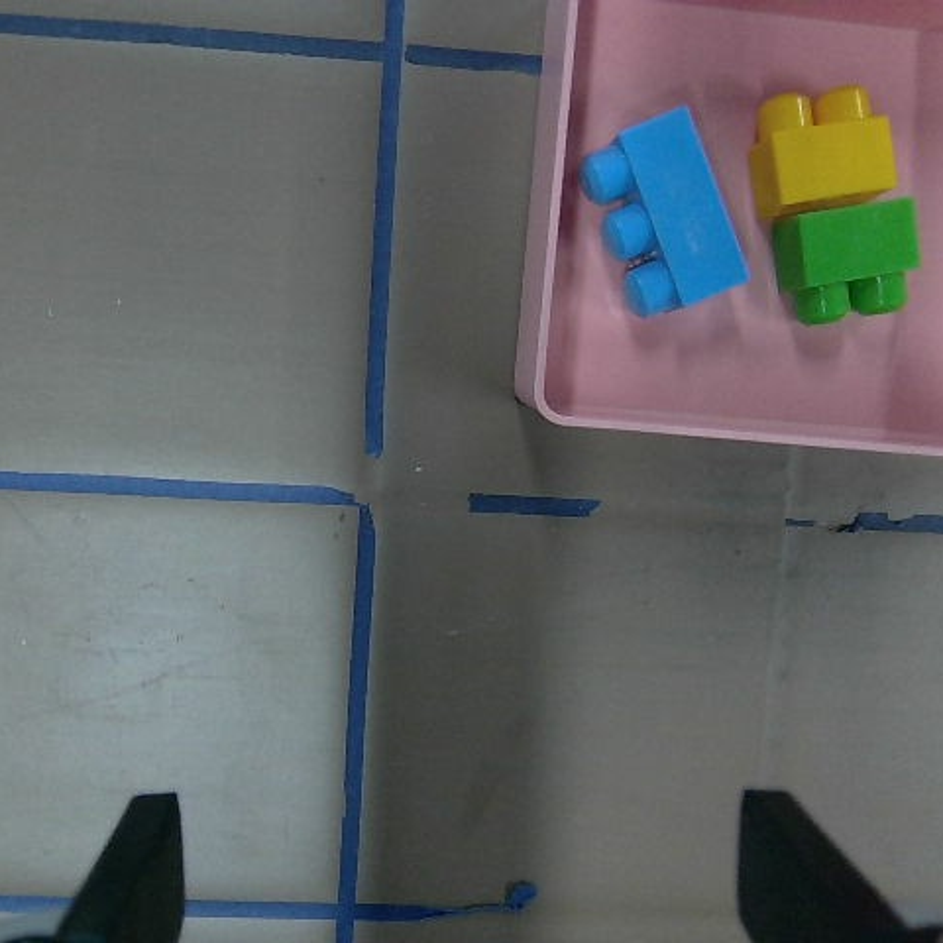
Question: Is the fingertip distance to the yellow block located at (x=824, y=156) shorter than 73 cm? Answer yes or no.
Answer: Yes

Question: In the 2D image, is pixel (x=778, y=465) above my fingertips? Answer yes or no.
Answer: Yes

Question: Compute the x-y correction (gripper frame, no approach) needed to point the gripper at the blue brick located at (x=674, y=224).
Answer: Right: 12.9 cm / up: 15.0 cm

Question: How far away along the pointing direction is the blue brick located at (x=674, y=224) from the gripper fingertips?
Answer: 32.9 cm

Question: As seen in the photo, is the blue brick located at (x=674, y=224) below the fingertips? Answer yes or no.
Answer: No

